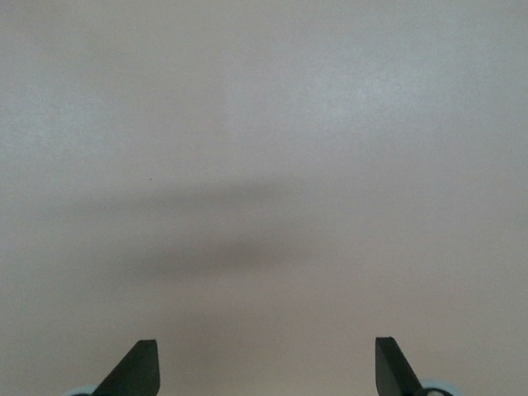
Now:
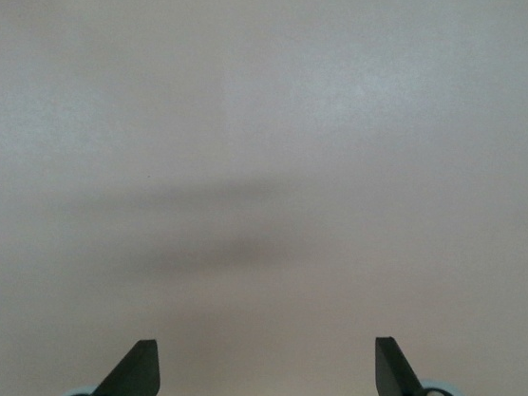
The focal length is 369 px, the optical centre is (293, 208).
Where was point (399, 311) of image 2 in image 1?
[399, 313]
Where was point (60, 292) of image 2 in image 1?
[62, 293]
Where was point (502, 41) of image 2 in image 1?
[502, 45]
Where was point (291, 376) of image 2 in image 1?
[292, 377]
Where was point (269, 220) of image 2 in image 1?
[270, 223]
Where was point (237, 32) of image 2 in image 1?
[239, 36]
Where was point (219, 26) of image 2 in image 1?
[221, 29]
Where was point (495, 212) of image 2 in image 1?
[494, 214]
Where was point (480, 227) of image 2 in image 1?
[479, 229]
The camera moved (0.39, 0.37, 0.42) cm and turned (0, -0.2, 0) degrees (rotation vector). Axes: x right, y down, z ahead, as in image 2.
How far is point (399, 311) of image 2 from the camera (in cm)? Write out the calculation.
In image 1: (399, 313)
Lens distortion: small
Without the rotation = (399, 313) rotated by (0, 0.2, 0) degrees = (400, 313)
Disparity in y = 313 - 311 = 2 px, too small to triangulate
Depth by eye: about 60.3 cm
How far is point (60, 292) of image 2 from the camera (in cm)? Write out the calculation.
In image 1: (62, 293)
Lens distortion: small
Without the rotation = (62, 293) rotated by (0, 0.2, 0) degrees = (64, 293)
Disparity in x = 64 - 60 = 4 px, too small to triangulate
Depth by eye: about 60.7 cm
